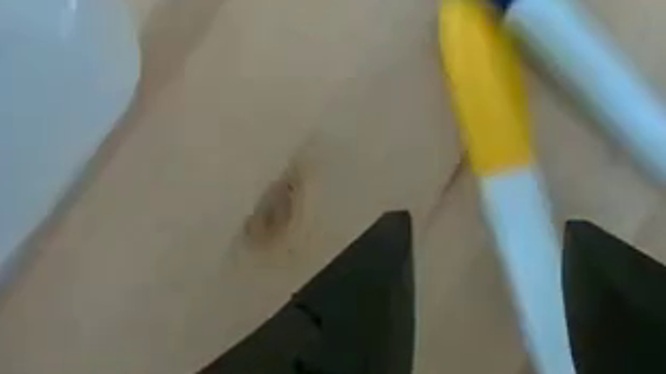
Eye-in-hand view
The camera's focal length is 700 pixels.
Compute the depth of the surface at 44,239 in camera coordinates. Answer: 6.1 in
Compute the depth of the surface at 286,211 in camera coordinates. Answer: 5.8 in
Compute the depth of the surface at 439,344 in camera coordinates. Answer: 5.6 in
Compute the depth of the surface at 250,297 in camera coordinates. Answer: 5.8 in
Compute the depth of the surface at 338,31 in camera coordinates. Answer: 5.8 in
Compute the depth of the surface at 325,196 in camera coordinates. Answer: 5.8 in
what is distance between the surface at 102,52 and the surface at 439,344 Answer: 3.7 in
